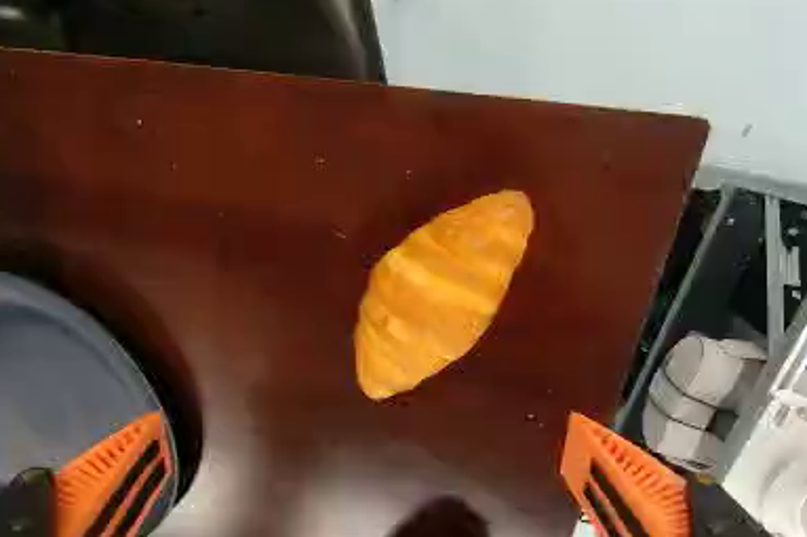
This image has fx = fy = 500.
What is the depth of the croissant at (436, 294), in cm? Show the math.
Physical size ≈ 12.1 cm
Edge pixels: (357, 360), (532, 215)
Size in pixels = √((532 - 357)² + (360 - 215)²) = 227 px
Depth = focal length · physical size / size in pixels = 500 · 12.1 / 227 = 26.7 cm
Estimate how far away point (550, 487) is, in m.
0.327
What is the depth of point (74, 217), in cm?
33.0
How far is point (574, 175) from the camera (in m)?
0.258
